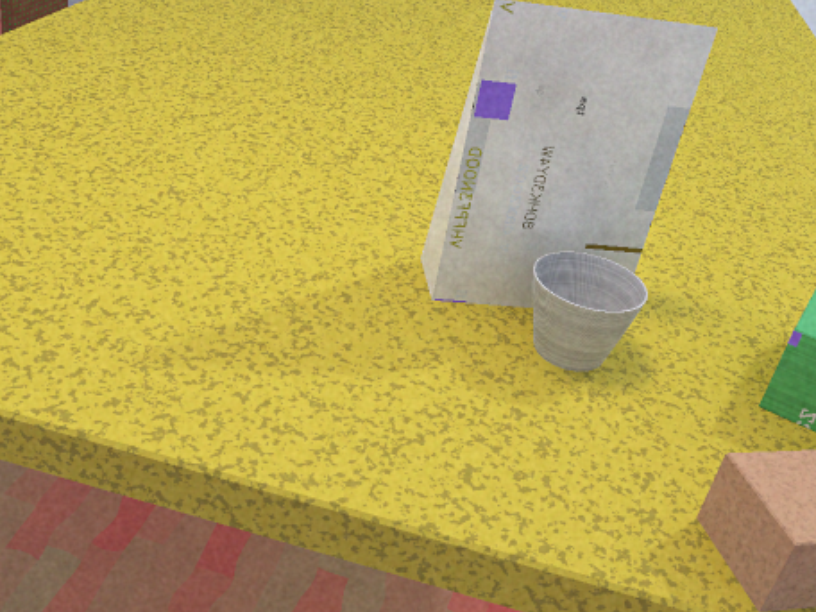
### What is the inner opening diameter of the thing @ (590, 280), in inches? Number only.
2.3

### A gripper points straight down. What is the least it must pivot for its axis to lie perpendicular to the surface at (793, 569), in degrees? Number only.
90

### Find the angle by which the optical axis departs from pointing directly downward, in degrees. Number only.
58

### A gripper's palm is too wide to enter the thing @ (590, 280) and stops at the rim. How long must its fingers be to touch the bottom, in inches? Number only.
1.6

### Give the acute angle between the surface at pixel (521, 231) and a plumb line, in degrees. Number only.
0

